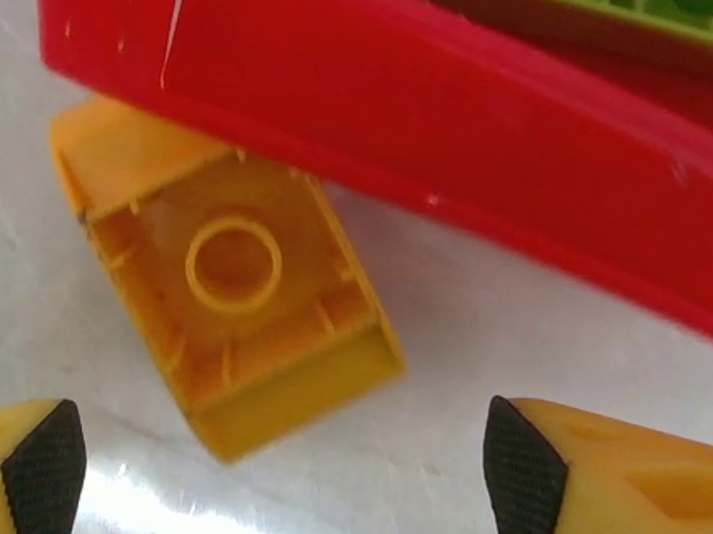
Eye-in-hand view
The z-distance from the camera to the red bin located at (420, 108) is seven centimetres.
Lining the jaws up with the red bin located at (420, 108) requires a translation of one centimetre to the right and five centimetres up.
